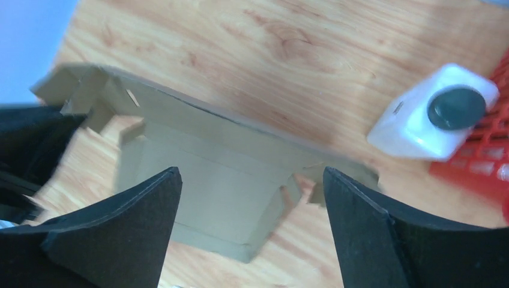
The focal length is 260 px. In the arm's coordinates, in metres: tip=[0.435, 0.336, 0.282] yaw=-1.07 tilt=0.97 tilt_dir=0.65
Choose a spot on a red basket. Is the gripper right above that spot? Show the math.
Red basket: at (476, 169)
Spot straight below the gripper: (286, 165)
Gap right in the image ≈ 0.183 m
Gap up in the image ≈ -0.003 m
Image right, in the arm's axes = (cos(yaw), sin(yaw)) = (cos(-1.07), sin(-1.07)) = (0.480, -0.877)
Image up, in the arm's axes = (-sin(yaw), cos(yaw)) = (0.877, 0.480)
Move = gap right × image right + gap up × image up = 0.183 × (0.480, -0.877) + (-0.003) × (0.877, 0.480) = (0.085, -0.162) m
New position = tip + move = (0.435, 0.336) + (0.085, -0.162) = (0.520, 0.174) m
Distance to move = √(0.085² + (-0.162)²) = 0.183 m
Lined up (within 0.02 m)? 0.183 ≥ 0.02, so no
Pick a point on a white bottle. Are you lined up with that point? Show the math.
White bottle: at (421, 129)
Spot straight below the gripper: (286, 165)
Gap right in the image ≈ 0.131 m
Gap up in the image ≈ 0.032 m
Image right, in the arm's axes = (cos(yaw), sin(yaw)) = (cos(-1.07), sin(-1.07)) = (0.480, -0.877)
Image up, in the arm's axes = (-sin(yaw), cos(yaw)) = (0.877, 0.480)
Move = gap right × image right + gap up × image up = 0.131 × (0.480, -0.877) + 0.032 × (0.877, 0.480) = (0.091, -0.100) m
New position = tip + move = (0.435, 0.336) + (0.091, -0.100) = (0.526, 0.236) m
Distance to move = √(0.091² + (-0.100)²) = 0.135 m
Lined up (within 0.02 m)? 0.135 ≥ 0.02, so no
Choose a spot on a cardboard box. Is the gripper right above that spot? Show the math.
Cardboard box: at (212, 159)
Spot straight below the gripper: (286, 165)
Gap right in the image ≈ -0.098 m
Gap up in the image ≈ 0.010 m
Image right, in the arm's axes = (cos(yaw), sin(yaw)) = (cos(-1.07), sin(-1.07)) = (0.480, -0.877)
Image up, in the arm's axes = (-sin(yaw), cos(yaw)) = (0.877, 0.480)
Move = gap right × image right + gap up × image up = -0.098 × (0.480, -0.877) + 0.010 × (0.877, 0.480) = (-0.038, 0.091) m
New position = tip + move = (0.435, 0.336) + (-0.038, 0.091) = (0.397, 0.427) m
Distance to move = √((-0.038)² + 0.091²) = 0.099 m
Lined up (within 0.02 m)? 0.099 ≥ 0.02, so no
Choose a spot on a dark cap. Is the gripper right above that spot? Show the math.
Dark cap: at (457, 108)
Spot straight below the gripper: (286, 165)
Gap right in the image ≈ 0.150 m
Gap up in the image ≈ 0.045 m
Image right, in the arm's axes = (cos(yaw), sin(yaw)) = (cos(-1.07), sin(-1.07)) = (0.480, -0.877)
Image up, in the arm's axes = (-sin(yaw), cos(yaw)) = (0.877, 0.480)
Move = gap right × image right + gap up × image up = 0.150 × (0.480, -0.877) + 0.045 × (0.877, 0.480) = (0.111, -0.110) m
New position = tip + move = (0.435, 0.336) + (0.111, -0.110) = (0.546, 0.226) m
Distance to move = √(0.111² + (-0.110)²) = 0.156 m
Lined up (within 0.02 m)? 0.156 ≥ 0.02, so no
